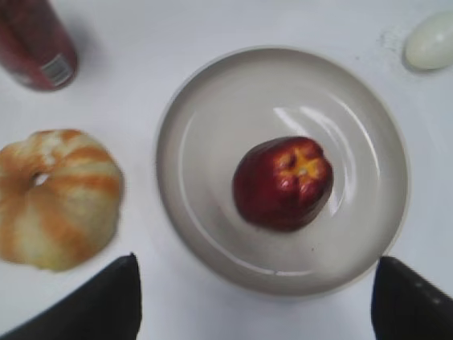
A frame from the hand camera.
What is the separation between the fingertips and the plate at pixel (x=257, y=96)? I need it in centimeters. Just the number.
Answer: 24.1
how far to the apple at pixel (x=283, y=176) from the fingertips
I need it in centimeters. Just the number.
Answer: 15.3
Is the tool tip left of the red can at pixel (x=30, y=42)? Answer yes or no.
Answer: no
How much approach distance remains between the fingertips and the red can at pixel (x=30, y=42)? I need it in centimeters. Just the number.
Answer: 18.7
